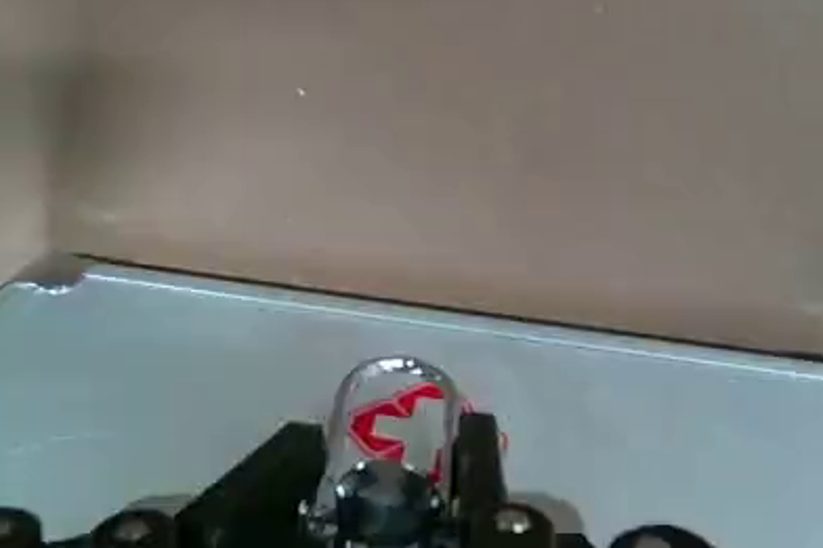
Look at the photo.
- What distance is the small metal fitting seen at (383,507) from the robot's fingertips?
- The small metal fitting seen at (383,507) sits 0.024 m from the gripper's fingertips.
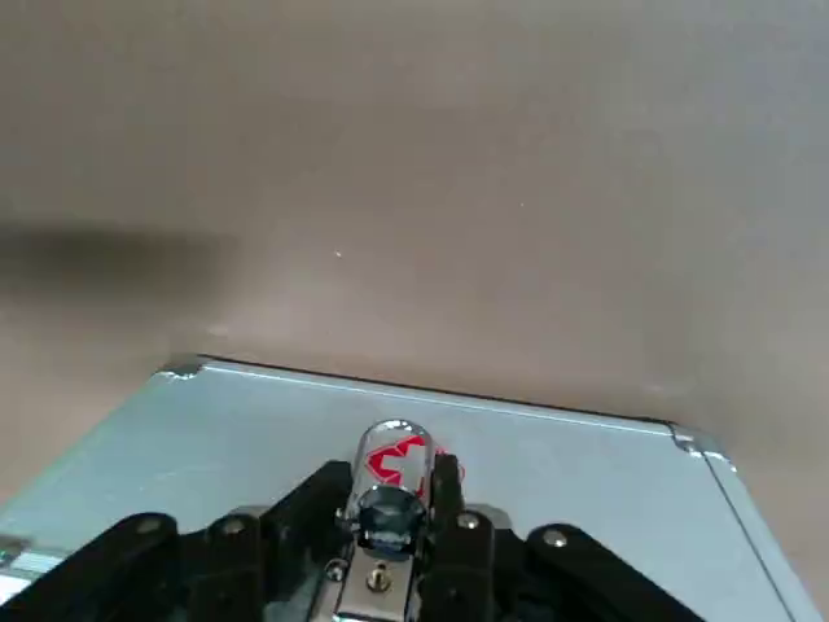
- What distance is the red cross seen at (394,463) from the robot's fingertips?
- The red cross seen at (394,463) sits 0.007 m from the gripper's fingertips.
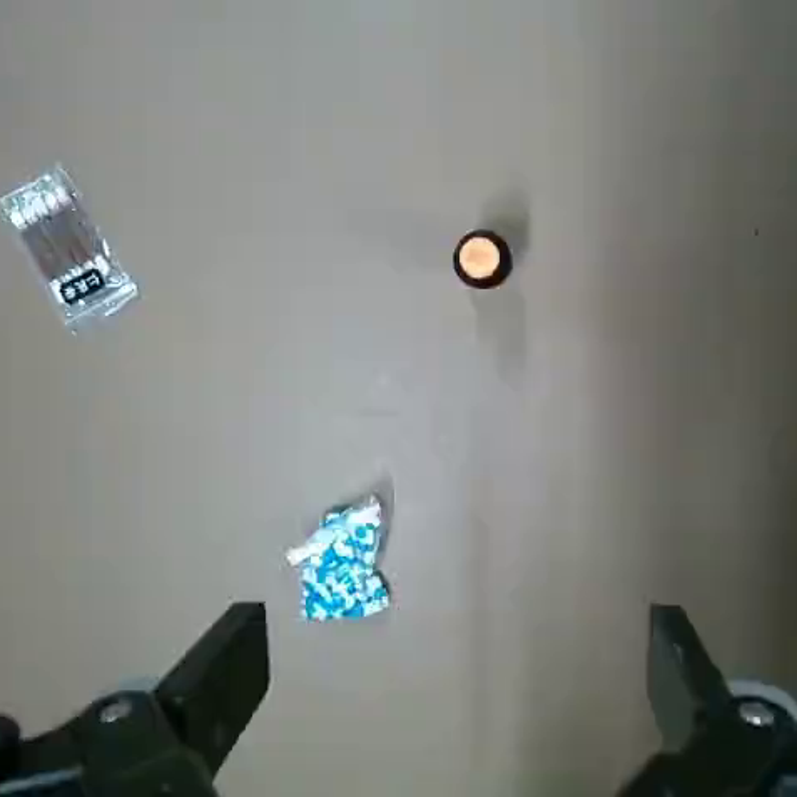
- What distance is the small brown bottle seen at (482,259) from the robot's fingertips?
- The small brown bottle seen at (482,259) sits 0.344 m from the gripper's fingertips.
